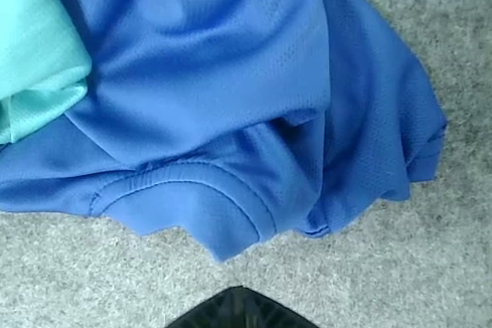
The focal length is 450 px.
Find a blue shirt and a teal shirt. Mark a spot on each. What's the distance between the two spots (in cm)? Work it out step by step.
Blue shirt: at (241, 102), depth ≈ 14.7 cm
Teal shirt: at (6, 66), depth ≈ 14.3 cm
Gap across the image ≈ 7.4 cm
Depth gap = 14.7 - 14.3 = 0.4 cm
Straight-line distance = sqrt(gap across the image^2 + depth gap^2) = sqrt(7.4^2 + 0.4^2) = 7.4 cm
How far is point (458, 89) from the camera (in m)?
0.179
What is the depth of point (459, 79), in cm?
17.9
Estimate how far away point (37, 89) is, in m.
0.180
